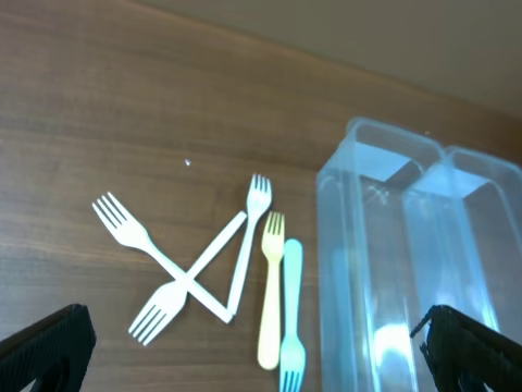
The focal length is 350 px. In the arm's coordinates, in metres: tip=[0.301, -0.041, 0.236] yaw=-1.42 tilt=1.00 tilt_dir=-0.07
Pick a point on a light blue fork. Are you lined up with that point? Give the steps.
Light blue fork: pixel (293, 294)
Where the gripper would land if lowered straight down: (164, 368)
Offset right in the picture ≈ 0.122 m
Offset up in the picture ≈ 0.073 m
Picture right, in the arm's axes = (cos(yaw), sin(yaw)) = (cos(-1.42), sin(-1.42)) = (0.150, -0.989)
Picture up, in the arm's axes = (-sin(yaw), cos(yaw)) = (0.989, 0.150)
Move = offset right × picture right + offset up × picture up = 0.122 × (0.150, -0.989) + 0.073 × (0.989, 0.150) = (0.090, -0.110) m
Goal = tip + move = (0.301, -0.041) + (0.090, -0.110) = (0.391, -0.151) m
Distance to move = √(0.090² + (-0.110)²) = 0.142 m
Lined up (within 0.02 m)? 0.142 ≥ 0.02, so no
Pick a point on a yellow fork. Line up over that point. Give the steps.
Yellow fork: pixel (271, 288)
Where the gripper would land if lowered straight down: (164, 368)
Offset right in the picture ≈ 0.097 m
Offset up in the picture ≈ 0.077 m
Picture right, in the arm's axes = (cos(yaw), sin(yaw)) = (cos(-1.42), sin(-1.42)) = (0.150, -0.989)
Picture up, in the arm's axes = (-sin(yaw), cos(yaw)) = (0.989, 0.150)
Move = offset right × picture right + offset up × picture up = 0.097 × (0.150, -0.989) + 0.077 × (0.989, 0.150) = (0.091, -0.084) m
Goal = tip + move = (0.301, -0.041) + (0.091, -0.084) = (0.392, -0.125) m
Distance to move = √(0.091² + (-0.084)²) = 0.124 m
Lined up before the move (within 0.02 m)? 0.124 ≥ 0.02, so no
